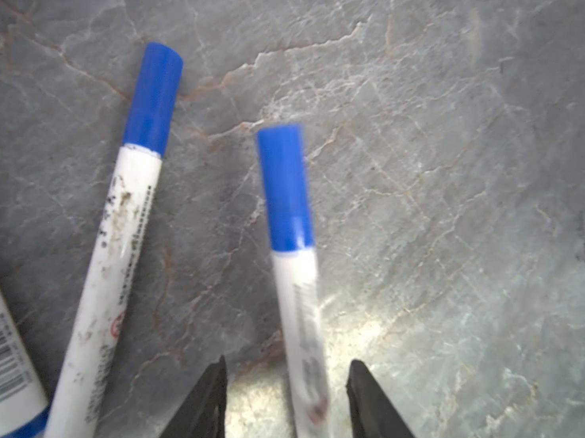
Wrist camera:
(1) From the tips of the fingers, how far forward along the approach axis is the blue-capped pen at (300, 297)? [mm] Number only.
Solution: 11
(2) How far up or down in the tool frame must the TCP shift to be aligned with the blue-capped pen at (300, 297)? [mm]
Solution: up 26
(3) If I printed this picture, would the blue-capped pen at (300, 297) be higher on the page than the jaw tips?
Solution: yes
